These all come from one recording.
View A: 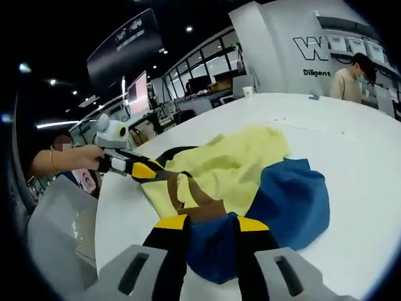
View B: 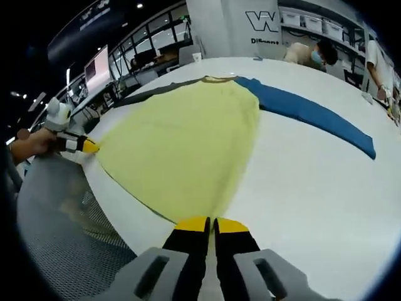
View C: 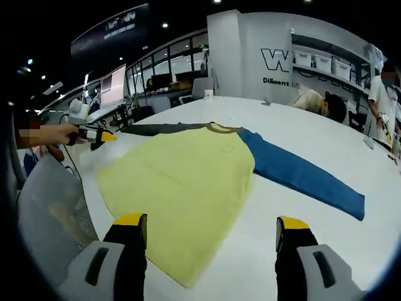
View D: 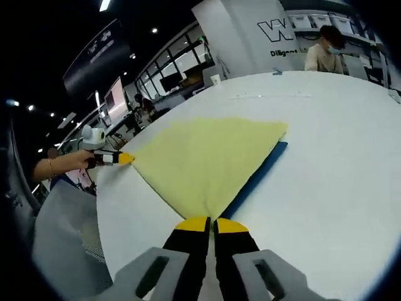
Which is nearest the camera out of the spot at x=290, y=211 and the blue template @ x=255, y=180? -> The spot at x=290, y=211.
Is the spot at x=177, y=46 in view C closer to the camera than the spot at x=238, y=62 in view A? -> No.
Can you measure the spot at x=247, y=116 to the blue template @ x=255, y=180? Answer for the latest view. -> About 19.1 centimetres.
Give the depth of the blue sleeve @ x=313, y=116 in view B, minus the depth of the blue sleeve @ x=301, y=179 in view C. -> -3.1 centimetres.
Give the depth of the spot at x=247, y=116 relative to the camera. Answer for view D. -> About 29.4 centimetres.
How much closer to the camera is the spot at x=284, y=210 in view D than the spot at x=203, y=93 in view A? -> 214.1 centimetres.
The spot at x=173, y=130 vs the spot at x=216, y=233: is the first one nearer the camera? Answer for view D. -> No.
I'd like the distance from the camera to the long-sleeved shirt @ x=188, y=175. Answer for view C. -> About 27.2 centimetres.
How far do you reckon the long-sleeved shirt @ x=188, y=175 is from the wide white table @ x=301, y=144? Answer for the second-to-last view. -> About 36.1 centimetres.
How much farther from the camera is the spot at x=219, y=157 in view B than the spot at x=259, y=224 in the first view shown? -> 9.0 centimetres.
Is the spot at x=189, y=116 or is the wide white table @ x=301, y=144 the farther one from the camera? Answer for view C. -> The spot at x=189, y=116.
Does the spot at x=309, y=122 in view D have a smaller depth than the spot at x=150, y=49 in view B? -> Yes.
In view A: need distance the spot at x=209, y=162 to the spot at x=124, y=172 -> About 18.8 centimetres.
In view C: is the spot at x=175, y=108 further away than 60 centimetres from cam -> Yes.
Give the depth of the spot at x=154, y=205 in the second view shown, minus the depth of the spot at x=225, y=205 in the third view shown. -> -6.2 centimetres.
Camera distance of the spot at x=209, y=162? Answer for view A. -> About 26.7 centimetres.
